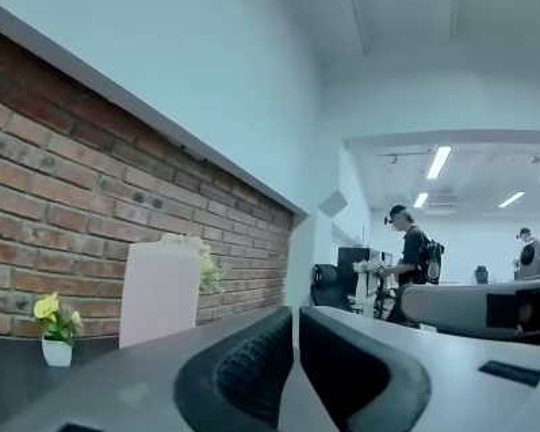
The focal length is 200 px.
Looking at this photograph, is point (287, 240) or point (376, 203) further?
point (376, 203)

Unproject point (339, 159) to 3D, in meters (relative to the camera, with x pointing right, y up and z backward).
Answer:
(0.520, 0.433, -1.462)

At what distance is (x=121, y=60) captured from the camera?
0.39 metres

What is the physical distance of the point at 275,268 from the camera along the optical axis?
4.315 ft

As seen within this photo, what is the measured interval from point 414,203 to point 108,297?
5547mm

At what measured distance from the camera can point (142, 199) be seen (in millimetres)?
611

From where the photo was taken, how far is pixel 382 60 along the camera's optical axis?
1492mm

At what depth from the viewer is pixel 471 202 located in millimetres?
3535

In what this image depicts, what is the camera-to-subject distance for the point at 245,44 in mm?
786

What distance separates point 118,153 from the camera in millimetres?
533

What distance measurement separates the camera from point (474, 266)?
10.777ft

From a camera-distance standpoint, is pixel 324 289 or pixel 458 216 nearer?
pixel 324 289

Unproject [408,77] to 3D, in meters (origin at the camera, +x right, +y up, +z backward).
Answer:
(1.201, 1.230, -1.357)

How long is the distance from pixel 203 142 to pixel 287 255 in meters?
1.02

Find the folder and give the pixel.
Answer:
[159, 290]

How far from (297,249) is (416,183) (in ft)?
12.55

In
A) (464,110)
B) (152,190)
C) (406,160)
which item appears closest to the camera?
(152,190)

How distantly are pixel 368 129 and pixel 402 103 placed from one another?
0.39m
